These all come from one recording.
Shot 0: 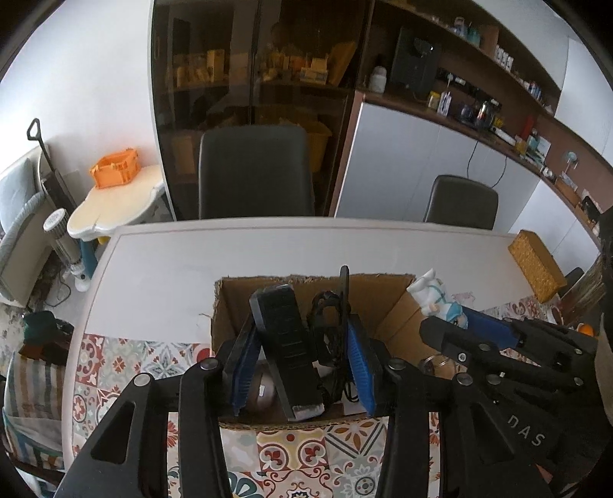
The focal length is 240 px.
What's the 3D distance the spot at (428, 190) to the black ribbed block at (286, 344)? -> 119.7 cm
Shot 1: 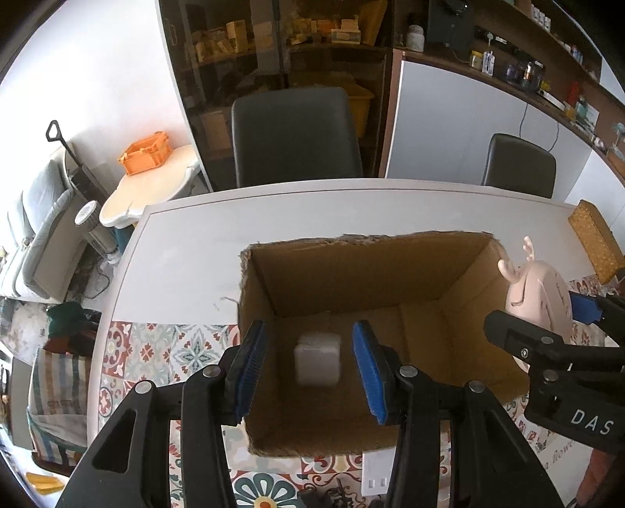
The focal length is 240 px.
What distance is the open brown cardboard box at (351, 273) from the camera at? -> 22.2 cm
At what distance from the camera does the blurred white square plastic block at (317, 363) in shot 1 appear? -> 24.1 cm
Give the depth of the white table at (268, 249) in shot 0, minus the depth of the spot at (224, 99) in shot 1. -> -31.3 cm
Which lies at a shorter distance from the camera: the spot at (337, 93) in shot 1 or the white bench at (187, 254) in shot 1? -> the white bench at (187, 254) in shot 1
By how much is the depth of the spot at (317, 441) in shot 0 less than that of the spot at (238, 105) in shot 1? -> 33.0 cm
